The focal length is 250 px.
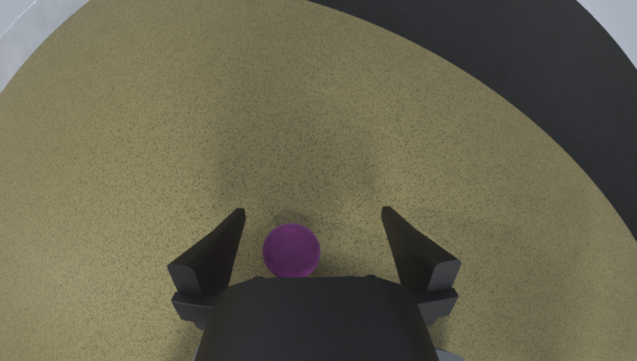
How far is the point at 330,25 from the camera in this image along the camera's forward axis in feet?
0.853

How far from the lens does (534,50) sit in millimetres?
309

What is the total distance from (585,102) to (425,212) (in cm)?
52.7

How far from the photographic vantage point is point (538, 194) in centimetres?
19.4

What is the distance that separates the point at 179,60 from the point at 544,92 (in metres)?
0.647

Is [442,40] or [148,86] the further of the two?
[442,40]

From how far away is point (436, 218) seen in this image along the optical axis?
0.177 metres

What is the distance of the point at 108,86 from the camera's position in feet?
0.687

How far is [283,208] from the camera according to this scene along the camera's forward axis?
0.564ft

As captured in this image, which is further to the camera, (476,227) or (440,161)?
(440,161)

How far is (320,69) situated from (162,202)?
184mm

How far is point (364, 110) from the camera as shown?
8.28 inches

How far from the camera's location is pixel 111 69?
0.221 metres

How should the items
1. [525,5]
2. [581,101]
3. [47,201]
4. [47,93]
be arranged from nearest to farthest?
1. [47,201]
2. [47,93]
3. [525,5]
4. [581,101]

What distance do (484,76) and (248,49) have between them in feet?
1.604

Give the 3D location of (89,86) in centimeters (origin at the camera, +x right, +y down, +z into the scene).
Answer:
(-29.5, -12.1, 21.0)

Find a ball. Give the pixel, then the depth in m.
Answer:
[291, 251], 0.128 m

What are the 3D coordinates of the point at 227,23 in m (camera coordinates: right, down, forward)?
(-0.113, -0.193, 0.254)
